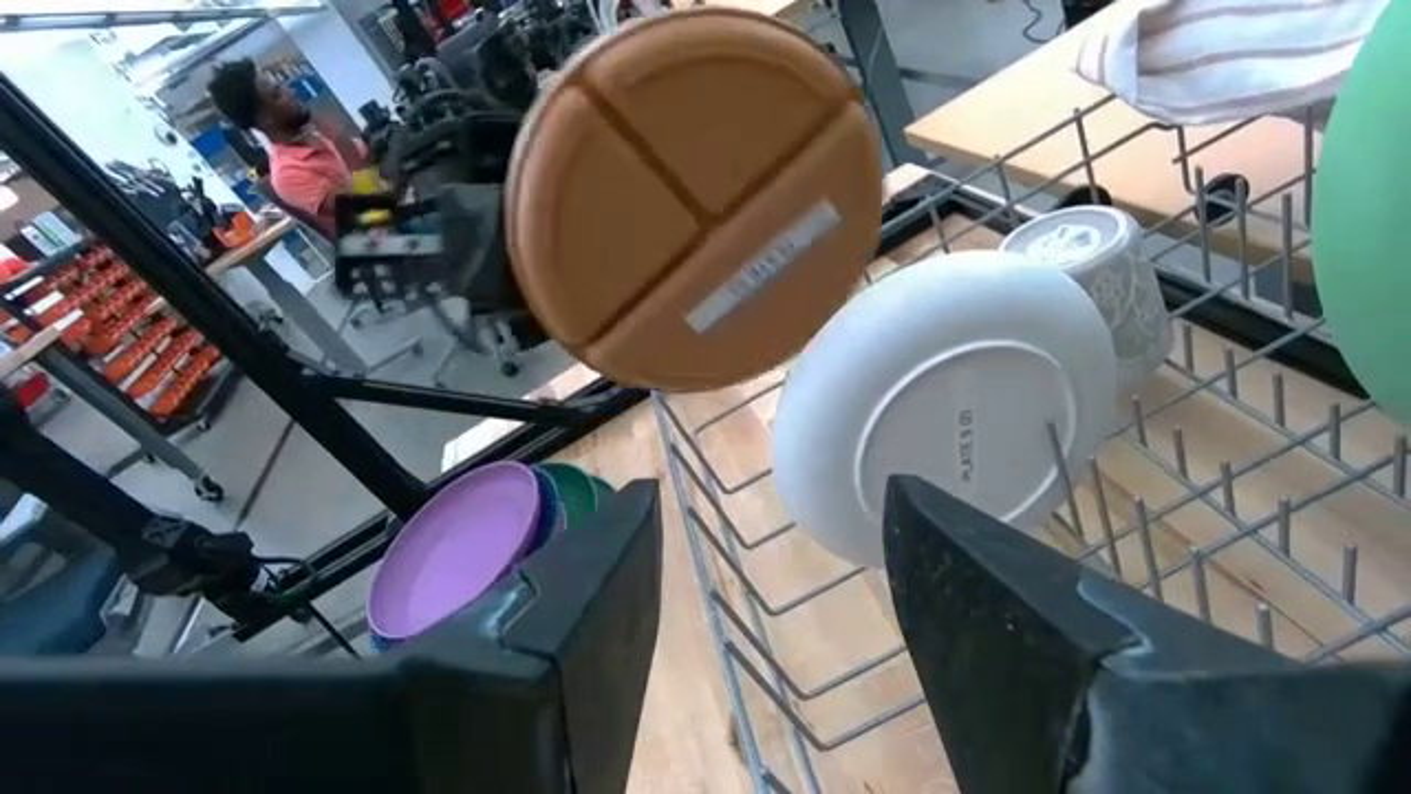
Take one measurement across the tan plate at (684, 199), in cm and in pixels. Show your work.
Real size ≈ 16.9 cm
Edges: (505, 199), (882, 199)
Size in the image = 882 - 505 = 377 px
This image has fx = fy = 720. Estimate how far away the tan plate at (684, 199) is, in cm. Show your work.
Distance from the camera = focal length × real size / size in the image = 720 × 16.9 / 377 = 32.3 cm
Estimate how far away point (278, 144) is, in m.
2.805
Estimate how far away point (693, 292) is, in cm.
33.1
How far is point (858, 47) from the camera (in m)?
2.127
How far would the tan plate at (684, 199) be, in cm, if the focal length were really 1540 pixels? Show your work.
Distance from the camera = focal length × real size / size in the image = 1540 × 16.9 / 377 = 69.0 cm
